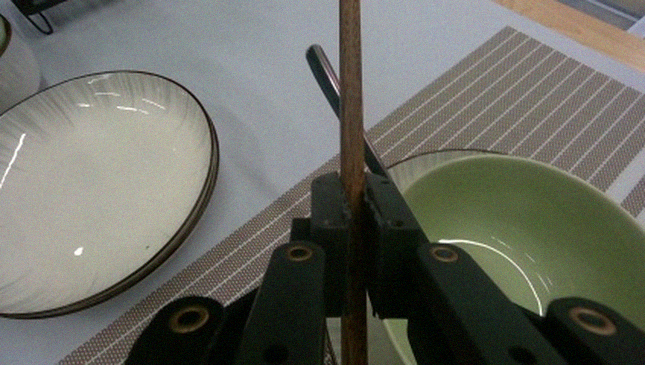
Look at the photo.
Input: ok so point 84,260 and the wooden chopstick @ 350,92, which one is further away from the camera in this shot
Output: point 84,260
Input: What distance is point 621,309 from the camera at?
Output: around 14.6 cm
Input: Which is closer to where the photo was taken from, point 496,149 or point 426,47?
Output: point 496,149
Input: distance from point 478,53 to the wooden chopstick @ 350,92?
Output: around 27.0 cm
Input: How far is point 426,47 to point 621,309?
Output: around 25.2 cm
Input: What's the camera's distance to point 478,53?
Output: around 30.6 cm
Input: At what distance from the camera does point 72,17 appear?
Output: around 36.6 cm
